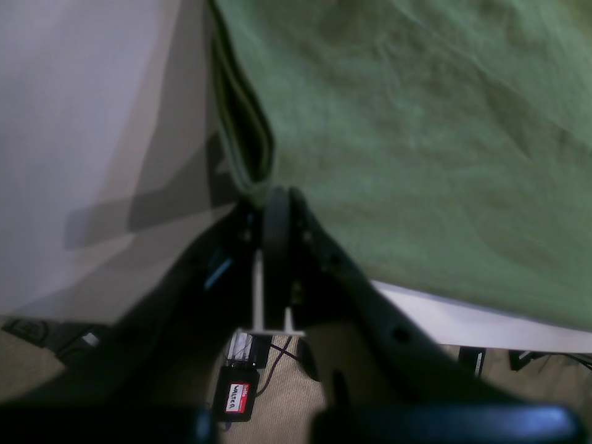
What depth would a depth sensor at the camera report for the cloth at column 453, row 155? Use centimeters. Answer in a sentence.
From the look of it, the cloth at column 453, row 155 is 17.5 cm from the camera.
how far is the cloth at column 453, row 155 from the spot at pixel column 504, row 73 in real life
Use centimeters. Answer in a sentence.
The distance from the spot at pixel column 504, row 73 to the cloth at column 453, row 155 is 5.5 cm.
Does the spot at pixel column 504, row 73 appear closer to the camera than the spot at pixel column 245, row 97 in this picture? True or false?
false
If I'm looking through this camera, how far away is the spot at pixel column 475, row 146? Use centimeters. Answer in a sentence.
The range from the camera to the spot at pixel column 475, row 146 is 18.2 cm.
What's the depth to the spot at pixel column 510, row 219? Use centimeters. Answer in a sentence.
The depth at the spot at pixel column 510, row 219 is 19.8 cm.
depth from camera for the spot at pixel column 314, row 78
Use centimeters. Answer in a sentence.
The spot at pixel column 314, row 78 is at a depth of 13.8 cm.
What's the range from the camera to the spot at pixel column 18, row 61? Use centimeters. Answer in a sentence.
The distance between the lens and the spot at pixel column 18, row 61 is 8.9 cm.
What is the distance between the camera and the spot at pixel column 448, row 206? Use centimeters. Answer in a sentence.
Along the camera's viewing axis, the spot at pixel column 448, row 206 is 17.5 cm out.
